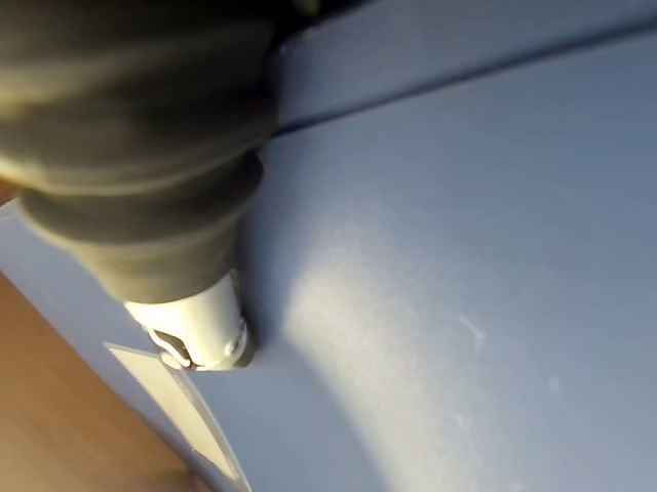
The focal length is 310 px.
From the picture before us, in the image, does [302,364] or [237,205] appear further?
[302,364]

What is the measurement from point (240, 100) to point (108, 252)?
0.038m

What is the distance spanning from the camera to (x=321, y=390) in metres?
0.110

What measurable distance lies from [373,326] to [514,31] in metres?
0.065

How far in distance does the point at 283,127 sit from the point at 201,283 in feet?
0.134

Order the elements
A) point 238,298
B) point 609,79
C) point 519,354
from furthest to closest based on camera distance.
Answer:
1. point 238,298
2. point 519,354
3. point 609,79

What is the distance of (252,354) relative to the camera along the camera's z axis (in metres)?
0.115

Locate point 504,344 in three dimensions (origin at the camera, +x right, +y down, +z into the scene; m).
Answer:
(0.040, 0.019, 0.067)

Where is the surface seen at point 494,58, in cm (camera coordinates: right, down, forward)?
(3.5, -3.9, 6.1)

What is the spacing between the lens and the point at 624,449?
0.212 feet

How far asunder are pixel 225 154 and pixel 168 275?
33 millimetres

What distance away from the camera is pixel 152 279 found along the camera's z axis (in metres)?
0.071

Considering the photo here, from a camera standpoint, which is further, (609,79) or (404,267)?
(404,267)

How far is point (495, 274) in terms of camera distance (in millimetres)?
61

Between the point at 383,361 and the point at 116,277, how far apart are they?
0.256 ft

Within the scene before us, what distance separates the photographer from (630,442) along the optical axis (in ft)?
0.207

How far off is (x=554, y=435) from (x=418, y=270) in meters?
0.049

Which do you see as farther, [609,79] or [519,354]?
[519,354]

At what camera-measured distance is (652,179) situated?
0.191 feet

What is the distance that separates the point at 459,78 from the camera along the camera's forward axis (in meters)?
0.065

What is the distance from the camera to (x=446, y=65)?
60 millimetres

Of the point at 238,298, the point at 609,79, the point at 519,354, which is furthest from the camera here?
the point at 238,298

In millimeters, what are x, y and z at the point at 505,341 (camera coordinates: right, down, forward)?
(40, 18, 66)
